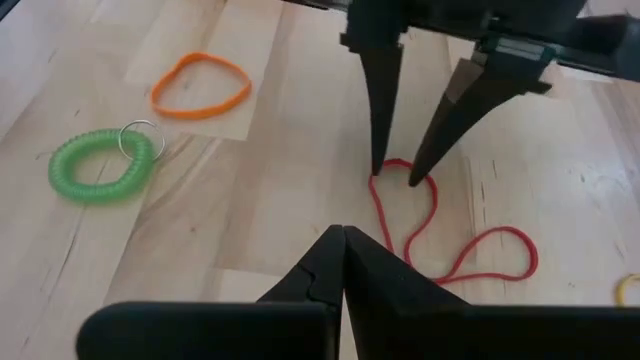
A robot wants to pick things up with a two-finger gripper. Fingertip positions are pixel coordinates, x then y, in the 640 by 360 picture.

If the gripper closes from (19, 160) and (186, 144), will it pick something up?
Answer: Yes

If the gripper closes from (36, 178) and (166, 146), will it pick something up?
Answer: Yes

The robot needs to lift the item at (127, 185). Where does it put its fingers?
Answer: [[28, 161], [177, 168]]

